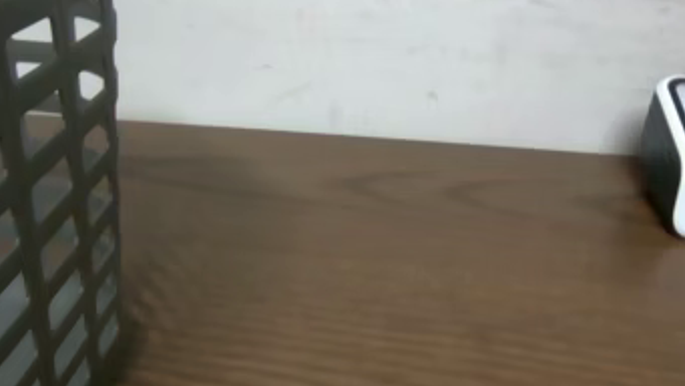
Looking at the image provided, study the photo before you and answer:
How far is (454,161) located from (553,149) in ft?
0.34

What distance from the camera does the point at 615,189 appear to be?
53.7 cm

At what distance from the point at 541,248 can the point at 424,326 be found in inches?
5.00

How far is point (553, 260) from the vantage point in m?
0.44

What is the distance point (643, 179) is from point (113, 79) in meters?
0.46

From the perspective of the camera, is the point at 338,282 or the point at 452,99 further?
the point at 452,99

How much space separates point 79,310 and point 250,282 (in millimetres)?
165

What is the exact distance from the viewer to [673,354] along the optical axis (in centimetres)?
36.1

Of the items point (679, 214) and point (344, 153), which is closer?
point (679, 214)

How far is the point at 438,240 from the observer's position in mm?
459

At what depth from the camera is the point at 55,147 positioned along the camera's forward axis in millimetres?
210

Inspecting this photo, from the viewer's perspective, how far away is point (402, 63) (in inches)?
22.84

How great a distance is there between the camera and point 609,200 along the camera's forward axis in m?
0.52

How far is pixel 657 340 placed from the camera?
1.223 ft

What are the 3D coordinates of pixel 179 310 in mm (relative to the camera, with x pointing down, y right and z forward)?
(69, -95, 379)

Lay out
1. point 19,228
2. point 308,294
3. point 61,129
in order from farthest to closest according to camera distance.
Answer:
point 308,294 → point 61,129 → point 19,228

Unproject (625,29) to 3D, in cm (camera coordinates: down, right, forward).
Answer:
(-13.6, 23.7, 55.2)

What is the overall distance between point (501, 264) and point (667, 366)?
122mm

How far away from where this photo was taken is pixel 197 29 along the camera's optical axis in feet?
1.91

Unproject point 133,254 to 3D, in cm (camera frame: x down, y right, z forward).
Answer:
(4.1, -13.8, 42.9)

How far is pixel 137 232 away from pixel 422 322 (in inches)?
8.20

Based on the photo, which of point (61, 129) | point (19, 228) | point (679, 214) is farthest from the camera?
point (679, 214)

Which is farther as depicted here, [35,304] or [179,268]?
[179,268]
